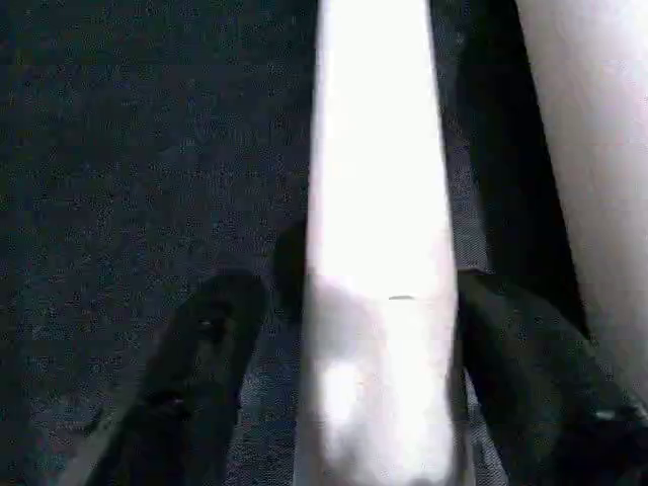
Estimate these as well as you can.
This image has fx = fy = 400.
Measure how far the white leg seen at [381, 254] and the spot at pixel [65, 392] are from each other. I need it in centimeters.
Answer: 14.6cm
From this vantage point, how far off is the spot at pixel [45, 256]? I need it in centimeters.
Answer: 17.6cm
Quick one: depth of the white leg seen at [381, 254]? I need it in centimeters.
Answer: 9.1cm
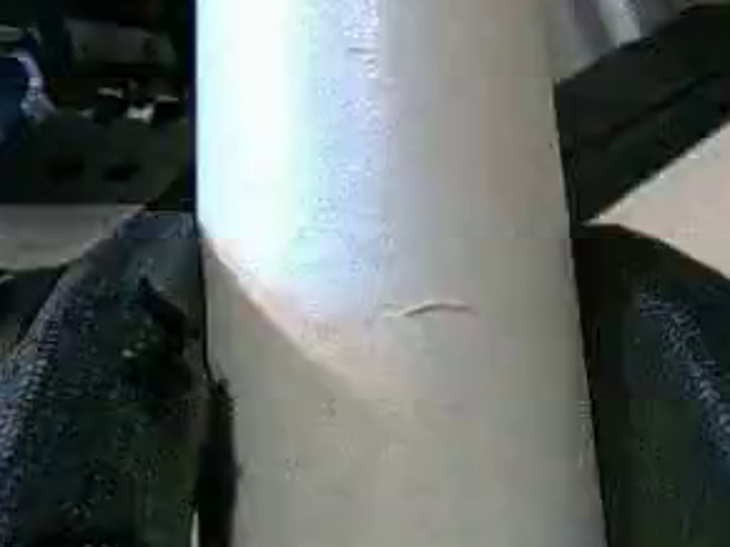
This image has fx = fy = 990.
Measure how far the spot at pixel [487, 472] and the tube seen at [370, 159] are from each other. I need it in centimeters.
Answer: 2.9cm
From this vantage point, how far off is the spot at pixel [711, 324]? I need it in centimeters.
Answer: 8.4cm
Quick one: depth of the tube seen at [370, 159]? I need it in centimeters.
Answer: 9.0cm
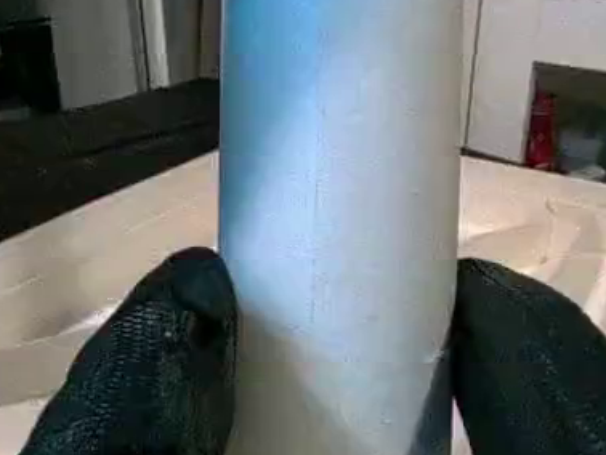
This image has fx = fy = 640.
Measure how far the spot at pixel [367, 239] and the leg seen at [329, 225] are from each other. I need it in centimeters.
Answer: 0.6cm
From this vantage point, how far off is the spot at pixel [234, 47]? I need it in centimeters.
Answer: 10.5cm
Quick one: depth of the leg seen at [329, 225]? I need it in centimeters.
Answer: 9.6cm
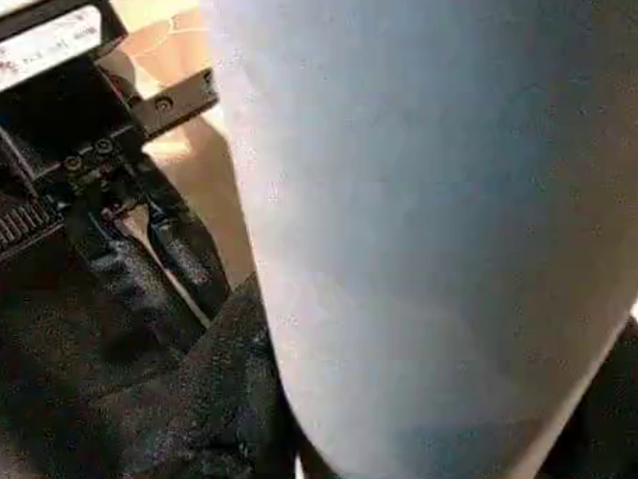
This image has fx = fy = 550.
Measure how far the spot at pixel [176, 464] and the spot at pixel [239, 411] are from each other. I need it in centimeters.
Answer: 1.0cm
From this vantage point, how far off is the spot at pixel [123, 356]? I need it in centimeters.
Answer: 26.2cm
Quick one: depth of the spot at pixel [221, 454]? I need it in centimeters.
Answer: 7.0cm
